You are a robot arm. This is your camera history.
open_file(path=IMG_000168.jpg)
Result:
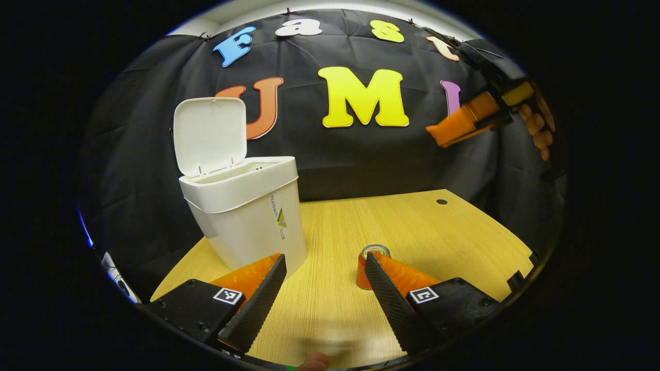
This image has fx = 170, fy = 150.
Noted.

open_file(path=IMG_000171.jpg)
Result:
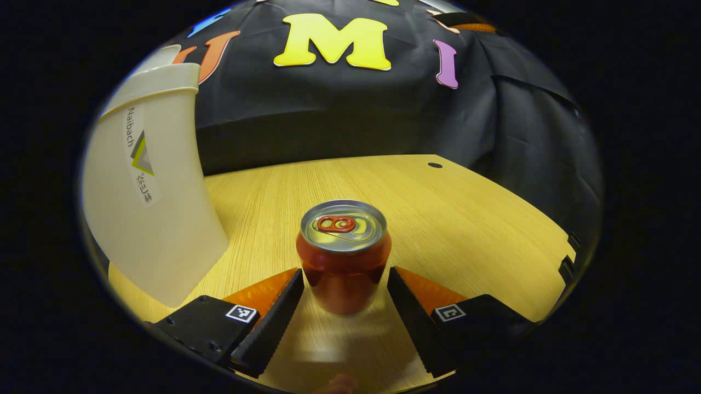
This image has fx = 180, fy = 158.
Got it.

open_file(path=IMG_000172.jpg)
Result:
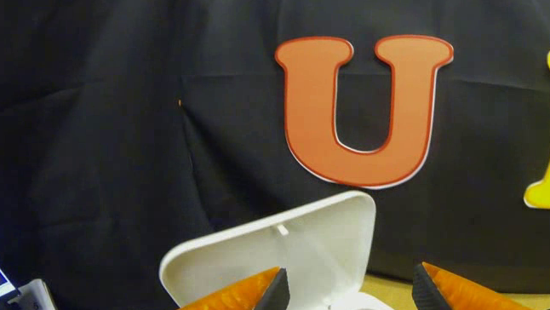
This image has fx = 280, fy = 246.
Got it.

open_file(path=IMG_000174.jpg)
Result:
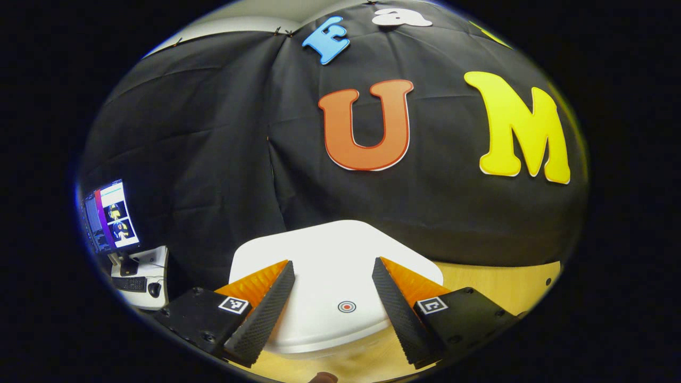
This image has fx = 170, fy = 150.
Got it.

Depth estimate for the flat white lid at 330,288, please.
about 135mm
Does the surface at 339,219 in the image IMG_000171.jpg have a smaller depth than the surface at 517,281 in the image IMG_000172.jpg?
yes
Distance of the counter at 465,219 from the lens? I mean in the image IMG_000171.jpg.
about 260mm
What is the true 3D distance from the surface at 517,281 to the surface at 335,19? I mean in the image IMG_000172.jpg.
about 639mm
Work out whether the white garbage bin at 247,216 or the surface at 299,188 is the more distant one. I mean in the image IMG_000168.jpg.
the surface at 299,188
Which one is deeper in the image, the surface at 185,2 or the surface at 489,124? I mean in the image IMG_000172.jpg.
the surface at 185,2
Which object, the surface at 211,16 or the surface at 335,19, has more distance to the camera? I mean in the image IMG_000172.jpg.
the surface at 211,16
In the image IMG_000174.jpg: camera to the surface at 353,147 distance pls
about 451mm
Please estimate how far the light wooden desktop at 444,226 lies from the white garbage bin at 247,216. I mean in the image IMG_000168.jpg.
about 537mm
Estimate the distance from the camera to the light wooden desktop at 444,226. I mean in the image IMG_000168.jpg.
about 423mm
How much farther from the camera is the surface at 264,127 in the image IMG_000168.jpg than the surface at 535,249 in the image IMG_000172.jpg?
268mm
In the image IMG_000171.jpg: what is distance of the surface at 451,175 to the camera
about 449mm
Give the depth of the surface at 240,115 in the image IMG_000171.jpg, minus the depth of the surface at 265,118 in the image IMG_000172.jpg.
-188mm
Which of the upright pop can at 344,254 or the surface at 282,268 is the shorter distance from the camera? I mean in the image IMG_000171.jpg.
the upright pop can at 344,254
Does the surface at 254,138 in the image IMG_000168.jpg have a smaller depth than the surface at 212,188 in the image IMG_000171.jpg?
no
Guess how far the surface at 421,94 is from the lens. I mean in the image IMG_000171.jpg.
about 440mm
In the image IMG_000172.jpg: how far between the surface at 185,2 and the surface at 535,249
about 955mm
